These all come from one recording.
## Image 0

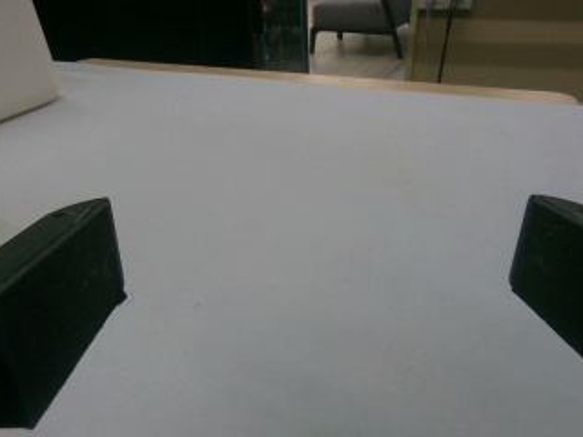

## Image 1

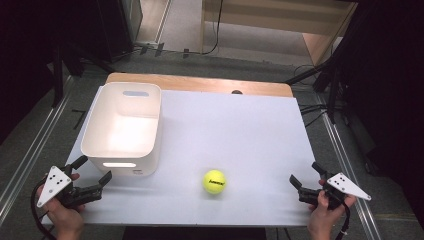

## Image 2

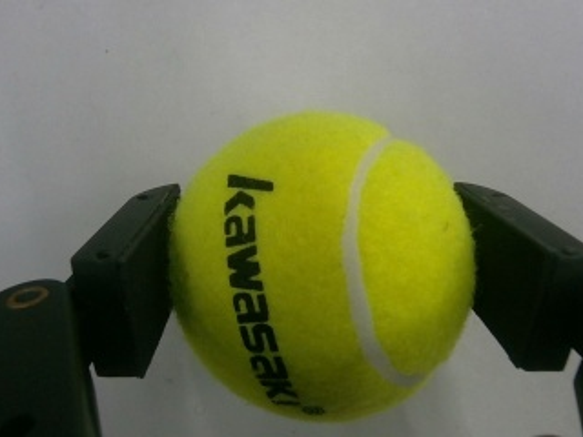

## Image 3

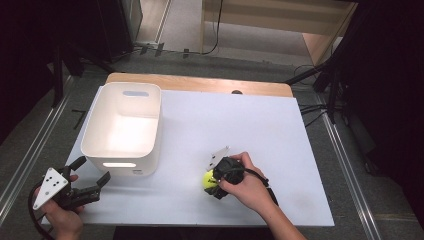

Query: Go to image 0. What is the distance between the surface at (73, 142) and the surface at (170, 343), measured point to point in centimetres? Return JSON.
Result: {"value_cm": 27.4}
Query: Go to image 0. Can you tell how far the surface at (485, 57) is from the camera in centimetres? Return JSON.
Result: {"value_cm": 146.1}
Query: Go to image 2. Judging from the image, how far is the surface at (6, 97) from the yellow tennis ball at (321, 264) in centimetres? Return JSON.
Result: {"value_cm": 13.4}
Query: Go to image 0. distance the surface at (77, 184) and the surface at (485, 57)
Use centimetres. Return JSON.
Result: {"value_cm": 156.6}
